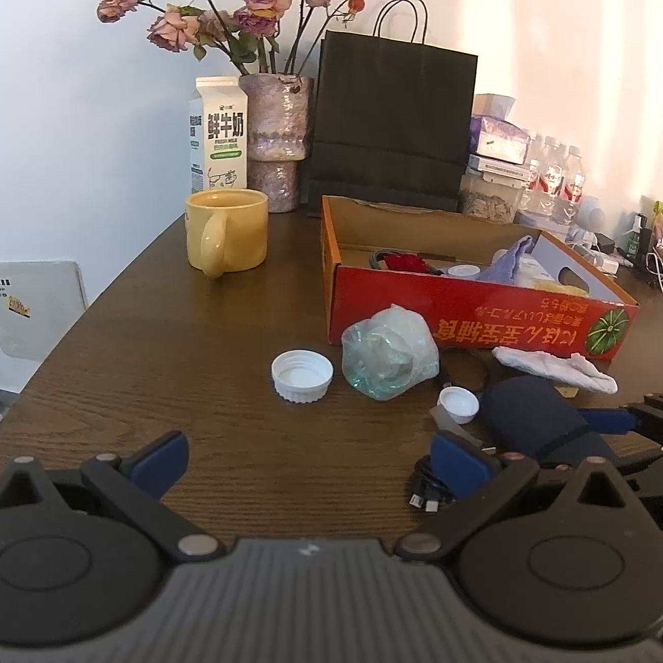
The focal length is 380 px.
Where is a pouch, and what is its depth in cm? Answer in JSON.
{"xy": [537, 417], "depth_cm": 21.9}
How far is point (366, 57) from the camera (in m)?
0.48
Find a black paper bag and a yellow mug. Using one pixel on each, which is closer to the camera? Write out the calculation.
Black paper bag: at (389, 117), depth ~ 52.9 cm
Yellow mug: at (227, 231), depth ~ 38.4 cm
Compare the depths: 38.4 < 52.9
Closer: yellow mug
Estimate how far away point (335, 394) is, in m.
0.27
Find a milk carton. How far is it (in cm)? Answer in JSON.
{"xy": [219, 133], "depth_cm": 49.6}
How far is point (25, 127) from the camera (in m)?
0.60
